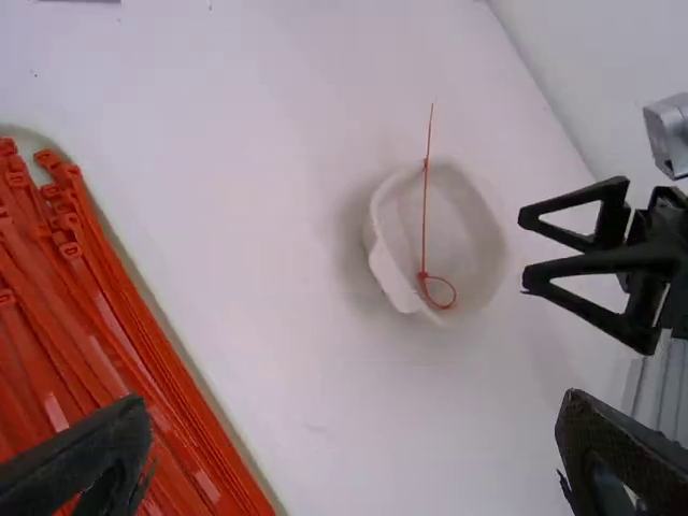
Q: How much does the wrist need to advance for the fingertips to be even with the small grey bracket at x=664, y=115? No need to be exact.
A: Around 18 cm to go.
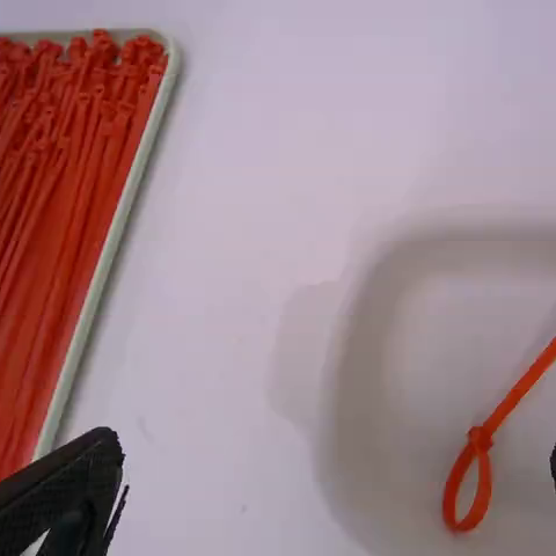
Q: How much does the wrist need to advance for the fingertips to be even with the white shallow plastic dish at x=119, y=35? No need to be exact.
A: Around 30 cm to go.
